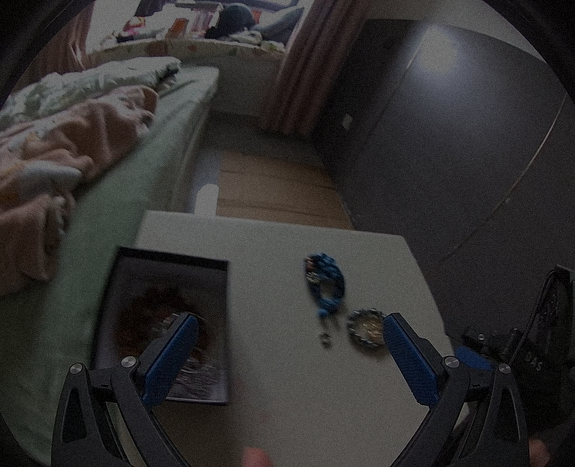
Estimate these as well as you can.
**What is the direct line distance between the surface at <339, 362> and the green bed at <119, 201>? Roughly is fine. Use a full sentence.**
The segment joining the surface at <339, 362> and the green bed at <119, 201> has a length of 35 centimeters.

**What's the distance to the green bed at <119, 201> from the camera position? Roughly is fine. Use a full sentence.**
By my estimate, the green bed at <119, 201> is 24 centimeters from the camera.

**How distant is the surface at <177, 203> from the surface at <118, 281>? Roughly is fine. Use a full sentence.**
In the real scene, the surface at <118, 281> and the surface at <177, 203> are separated by 48 centimeters, point to point.

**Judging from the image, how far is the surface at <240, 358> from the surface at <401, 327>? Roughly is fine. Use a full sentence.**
The 3D distance between the surface at <240, 358> and the surface at <401, 327> comes to 15 centimeters.

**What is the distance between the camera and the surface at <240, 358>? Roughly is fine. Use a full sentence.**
The range from the camera to the surface at <240, 358> is 19 centimeters.

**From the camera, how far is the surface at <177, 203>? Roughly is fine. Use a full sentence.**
The distance from the camera to the surface at <177, 203> is 56 centimeters.

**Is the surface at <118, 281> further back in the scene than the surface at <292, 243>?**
Nope.

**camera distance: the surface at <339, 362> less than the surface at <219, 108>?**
Yep.

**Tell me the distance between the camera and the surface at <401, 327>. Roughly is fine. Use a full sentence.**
Measured from the camera, the surface at <401, 327> is 9 centimeters away.

